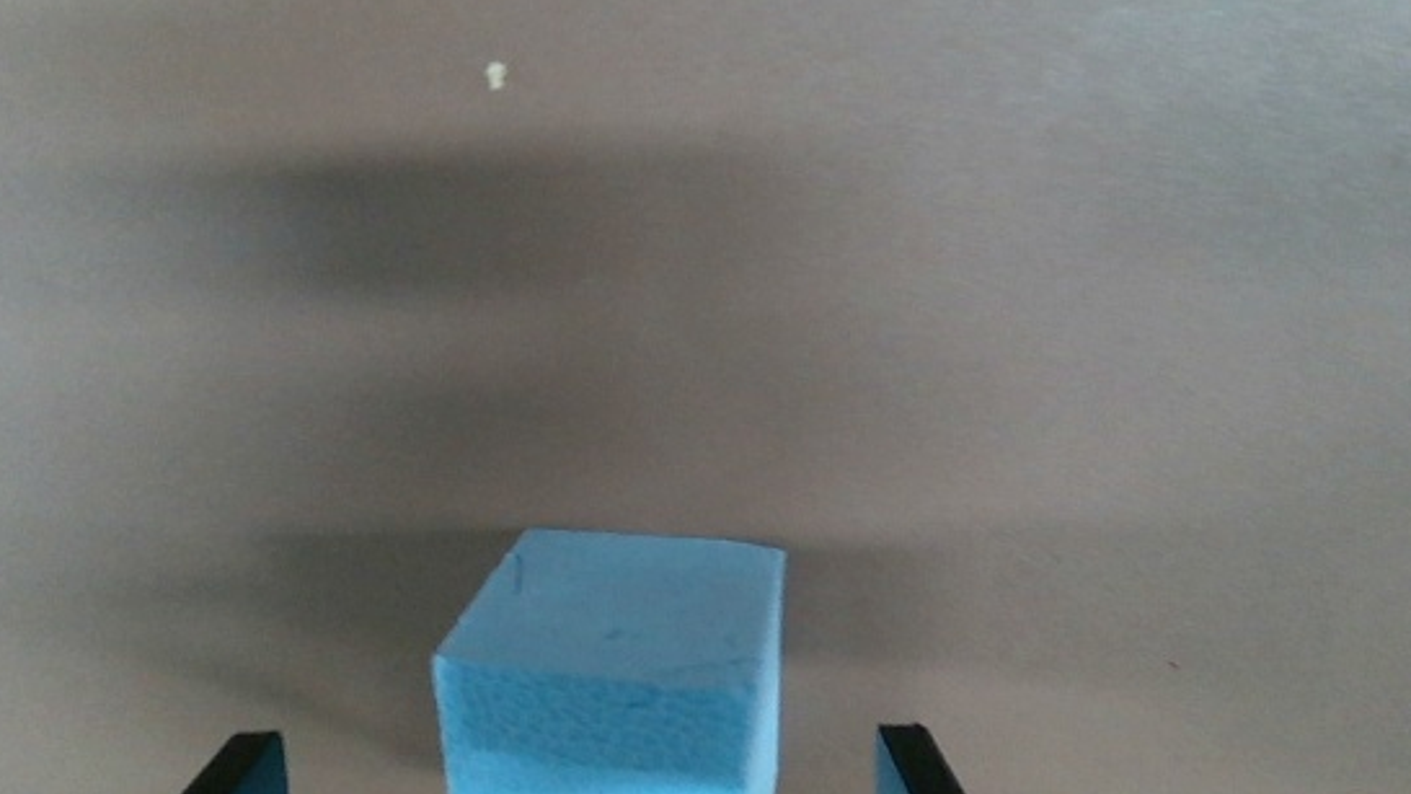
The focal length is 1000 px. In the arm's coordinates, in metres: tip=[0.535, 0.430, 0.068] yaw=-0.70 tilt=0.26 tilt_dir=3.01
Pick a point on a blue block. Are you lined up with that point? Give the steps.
Blue block: pixel (613, 779)
Where the gripper would land: (586, 746)
Gap right in the image: about 0.004 m
Gap up in the image: about -0.007 m
Image right, in the arm's axes = (cos(yaw), sin(yaw)) = (cos(-0.70), sin(-0.70)) = (0.765, -0.644)
Image up, in the arm's axes = (-sin(yaw), cos(yaw)) = (0.644, 0.765)
Move = gap right * image right + gap up * image up = 0.004 * (0.765, -0.644) + (-0.007) * (0.644, 0.765) = (-0.001, -0.008) m
Target = tip + move = (0.535, 0.430) + (-0.001, -0.008) = (0.534, 0.422) m
Length of the move = sqrt((-0.001)^2 + (-0.008)^2) = 0.008 m
Lined up (within 0.02 m)? 0.008 < 0.02, so yes
